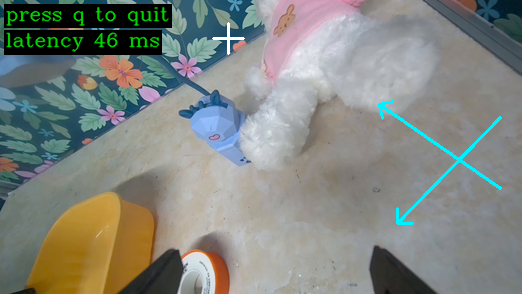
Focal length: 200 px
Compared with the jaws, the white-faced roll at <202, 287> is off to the left.
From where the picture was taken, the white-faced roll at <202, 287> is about 23.1 cm away.
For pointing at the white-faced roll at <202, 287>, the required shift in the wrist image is down.
